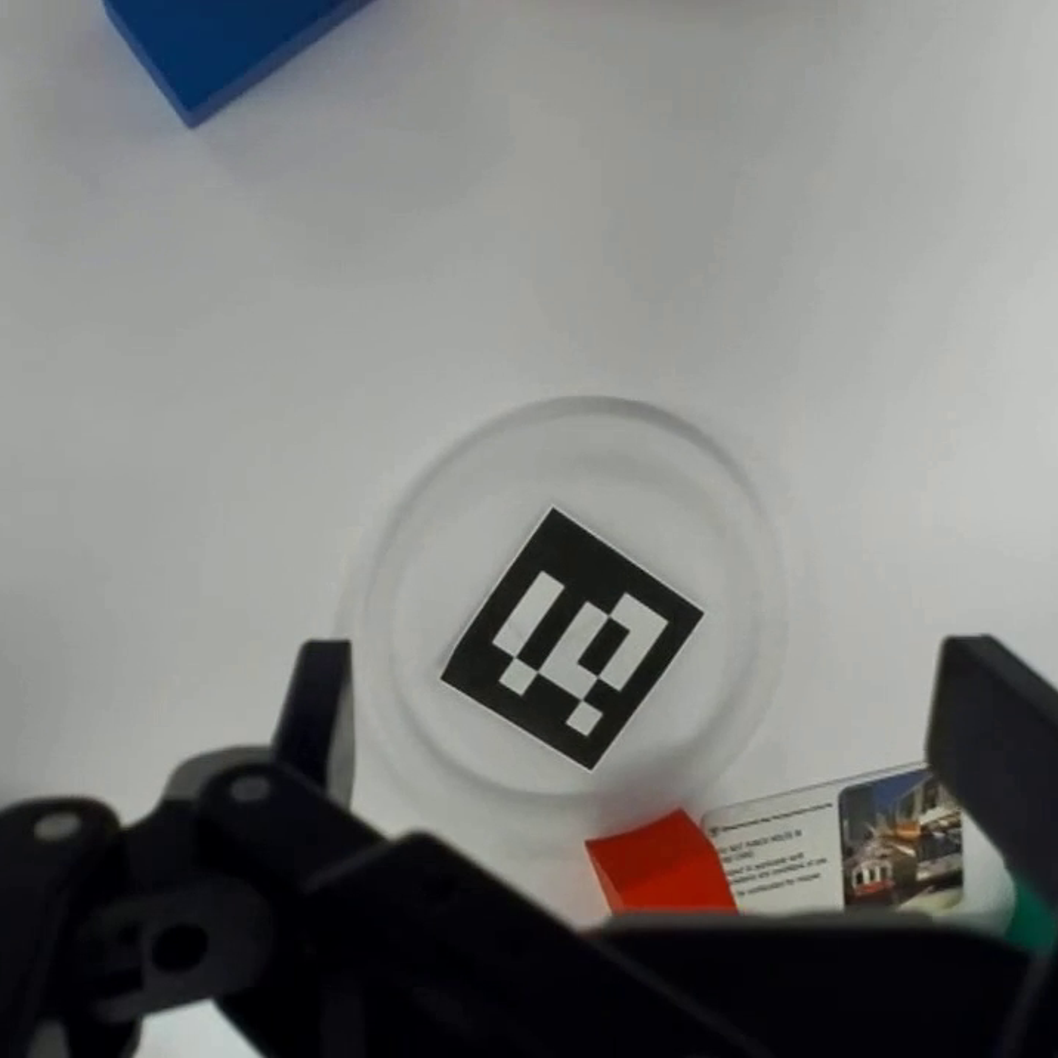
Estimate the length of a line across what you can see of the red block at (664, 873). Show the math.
True size: about 3.2 cm
Edges: (604, 896), (717, 855)
Apparent size = sqrt((717 - 604)^2 + (896 - 855)^2) = 120 px
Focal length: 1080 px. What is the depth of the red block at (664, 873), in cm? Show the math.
Depth = focal length * true size / apparent size = 1080 * 3.2 / 120 = 28.8 cm
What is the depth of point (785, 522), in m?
0.30
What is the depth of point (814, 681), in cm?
31.7
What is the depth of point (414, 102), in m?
0.26
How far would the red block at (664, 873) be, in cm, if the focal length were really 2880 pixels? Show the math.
Depth = focal length * true size / apparent size = 2880 * 3.2 / 120 = 76.8 cm
